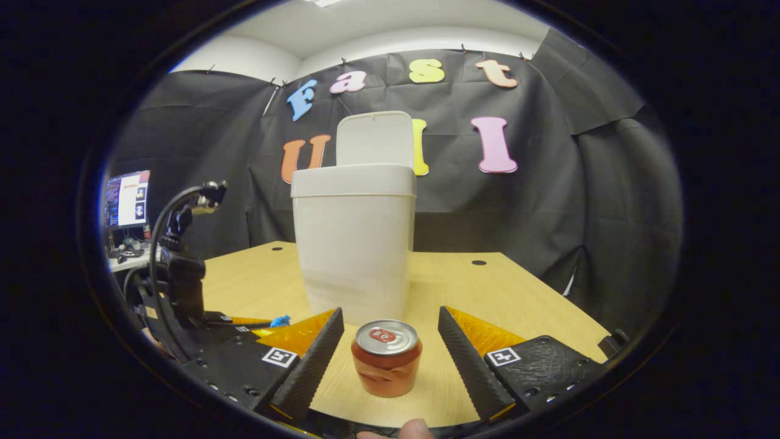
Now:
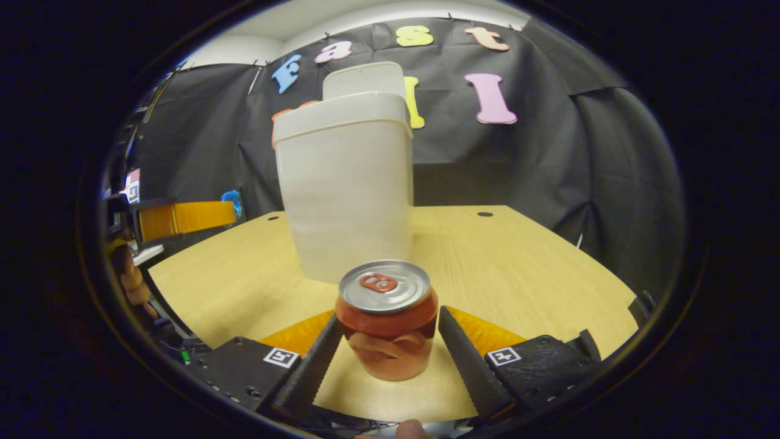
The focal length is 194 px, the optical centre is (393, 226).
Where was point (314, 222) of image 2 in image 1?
[324, 274]
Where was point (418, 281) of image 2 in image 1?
[410, 336]
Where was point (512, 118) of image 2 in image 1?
[512, 167]
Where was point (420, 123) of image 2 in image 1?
[425, 170]
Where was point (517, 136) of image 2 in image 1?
[516, 183]
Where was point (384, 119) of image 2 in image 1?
[393, 194]
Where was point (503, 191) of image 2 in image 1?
[499, 239]
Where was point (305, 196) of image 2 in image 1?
[319, 251]
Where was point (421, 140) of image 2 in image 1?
[424, 188]
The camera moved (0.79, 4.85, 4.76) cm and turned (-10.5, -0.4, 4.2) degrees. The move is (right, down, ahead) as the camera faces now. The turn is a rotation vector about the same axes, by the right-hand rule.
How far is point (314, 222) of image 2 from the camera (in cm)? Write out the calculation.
Match in image 1: (324, 274)
Lens distortion: too large to triangulate
Estimated depth ~ 26.5 cm
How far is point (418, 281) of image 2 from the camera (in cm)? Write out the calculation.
Match in image 1: (410, 336)
Lens distortion: too large to triangulate
Estimated depth ~ 13.3 cm
